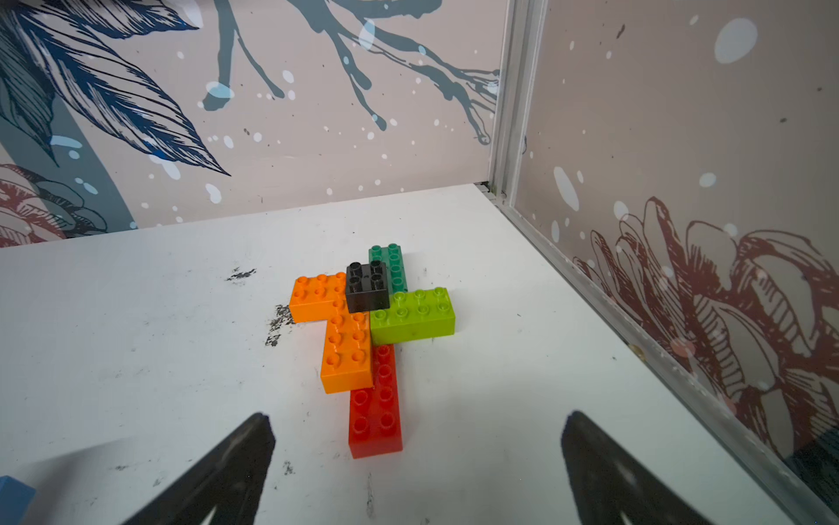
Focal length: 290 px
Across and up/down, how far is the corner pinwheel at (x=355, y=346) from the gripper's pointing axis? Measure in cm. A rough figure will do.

4 left, 5 down

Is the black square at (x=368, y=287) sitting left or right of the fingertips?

left

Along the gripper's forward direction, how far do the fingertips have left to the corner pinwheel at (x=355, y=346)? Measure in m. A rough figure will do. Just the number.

0.09

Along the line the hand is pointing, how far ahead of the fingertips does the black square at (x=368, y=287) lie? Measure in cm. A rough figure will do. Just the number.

13

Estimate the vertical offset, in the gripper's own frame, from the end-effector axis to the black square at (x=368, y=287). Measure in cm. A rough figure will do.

3 down

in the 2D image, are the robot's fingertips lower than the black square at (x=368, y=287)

yes

